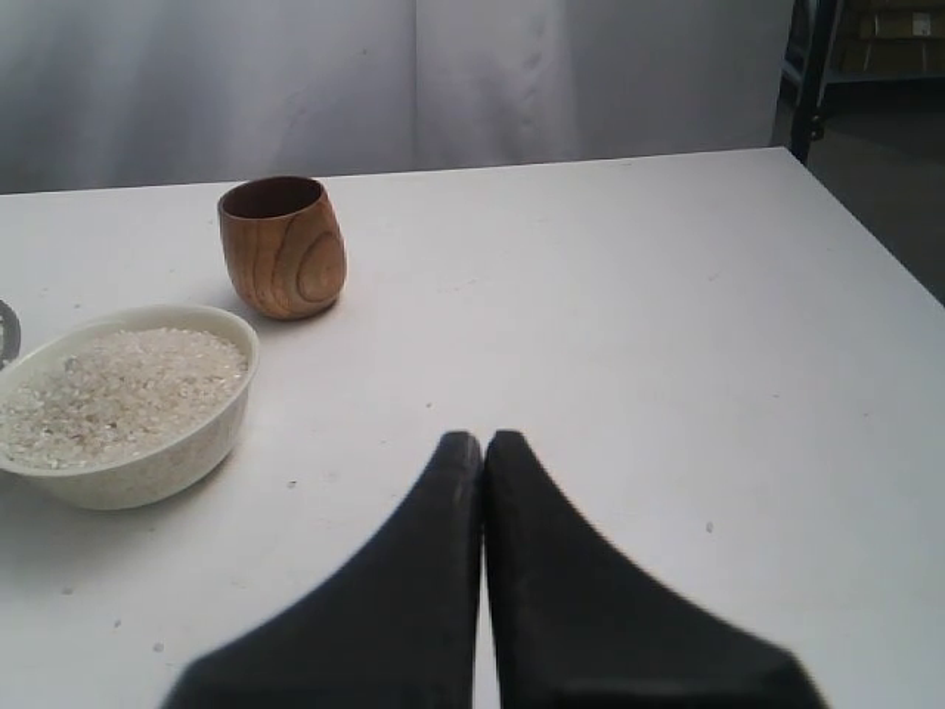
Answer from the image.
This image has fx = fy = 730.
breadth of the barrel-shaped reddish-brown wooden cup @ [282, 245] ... 7.4 centimetres
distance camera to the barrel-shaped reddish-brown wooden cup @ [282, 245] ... 44.8 centimetres
